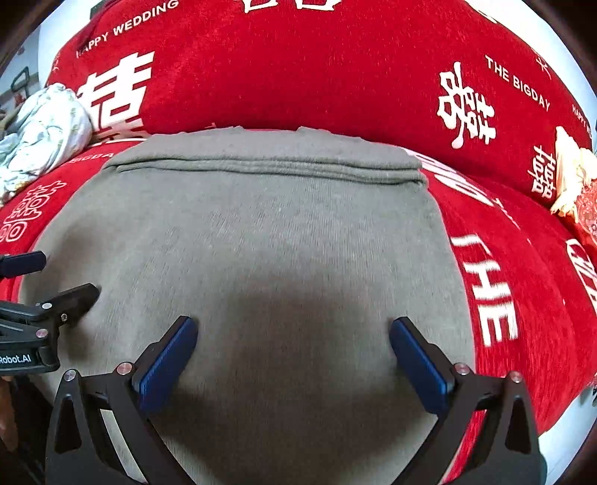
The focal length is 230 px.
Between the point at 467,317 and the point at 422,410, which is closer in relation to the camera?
the point at 422,410

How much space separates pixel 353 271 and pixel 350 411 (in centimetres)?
7.8

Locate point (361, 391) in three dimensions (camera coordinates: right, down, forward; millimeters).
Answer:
(31, 61, 87)

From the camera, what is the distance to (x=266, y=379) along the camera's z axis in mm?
90

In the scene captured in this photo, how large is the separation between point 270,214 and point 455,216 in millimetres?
172

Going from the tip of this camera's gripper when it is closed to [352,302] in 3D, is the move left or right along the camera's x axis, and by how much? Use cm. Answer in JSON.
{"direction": "right", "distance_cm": 3.1}

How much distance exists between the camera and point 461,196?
0.242 metres

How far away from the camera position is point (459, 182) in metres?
0.294

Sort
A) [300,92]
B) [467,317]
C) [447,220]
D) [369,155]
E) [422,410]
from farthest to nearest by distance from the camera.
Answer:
1. [300,92]
2. [369,155]
3. [447,220]
4. [467,317]
5. [422,410]

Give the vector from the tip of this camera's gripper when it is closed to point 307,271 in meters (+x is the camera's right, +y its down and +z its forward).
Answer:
(0.007, -0.027, 0.000)

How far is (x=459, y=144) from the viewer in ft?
1.153

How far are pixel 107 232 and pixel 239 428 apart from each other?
17.4 cm

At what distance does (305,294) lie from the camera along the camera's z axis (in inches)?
4.70

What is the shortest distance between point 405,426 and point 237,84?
0.521m

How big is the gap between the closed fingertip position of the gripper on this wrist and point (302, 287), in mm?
20

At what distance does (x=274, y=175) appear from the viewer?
202 mm

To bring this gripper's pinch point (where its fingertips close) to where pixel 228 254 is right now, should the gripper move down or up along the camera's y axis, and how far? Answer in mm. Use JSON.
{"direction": "up", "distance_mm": 37}

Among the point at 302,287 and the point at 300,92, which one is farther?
the point at 300,92

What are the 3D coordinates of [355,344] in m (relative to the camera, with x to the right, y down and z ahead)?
(0.030, 0.043, 0.102)

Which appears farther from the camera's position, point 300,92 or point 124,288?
point 300,92

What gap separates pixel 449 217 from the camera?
17.9cm

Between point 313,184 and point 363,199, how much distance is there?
45mm

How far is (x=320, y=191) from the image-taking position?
0.608 feet

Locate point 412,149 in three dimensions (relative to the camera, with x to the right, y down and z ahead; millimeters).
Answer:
(255, -225, 404)

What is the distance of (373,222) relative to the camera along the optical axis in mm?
161

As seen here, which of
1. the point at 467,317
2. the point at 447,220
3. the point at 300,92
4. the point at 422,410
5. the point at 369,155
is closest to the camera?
the point at 422,410

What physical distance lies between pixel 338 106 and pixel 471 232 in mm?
342
